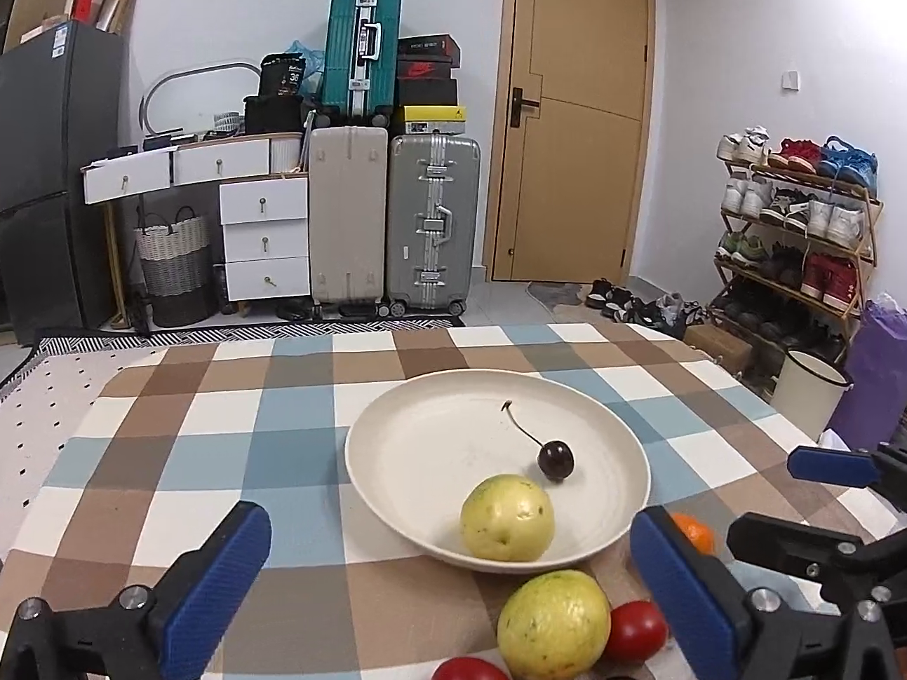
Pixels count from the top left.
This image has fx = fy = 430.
For the dark cherry to get to the shoe rack at pixel (799, 221), it must be dragged across the image to the right.
The translation of the white bin at pixel (809, 389) that puts it where the cream plate at pixel (427, 431) is, in camera coordinates, is 103.4 cm to the left, 1.0 cm down and 59.1 cm back.
direction to move the shoe rack at pixel (799, 221) to reach the yellow-green guava, left or right: left
In image terms, the vertical direction the shoe rack at pixel (799, 221) must move to reach the cream plate at pixel (427, 431) is down.
the white bin at pixel (809, 389) is the destination; in depth from the camera, the dark cherry goes farther
Toward the dark cherry, the shoe rack at pixel (799, 221) must move in the image in this vertical direction: down.
Pushing the white bin at pixel (809, 389) to the yellow-green guava moves it, in depth from the camera, closer
toward the cream plate at pixel (427, 431), the camera-relative depth direction for the shoe rack at pixel (799, 221): closer
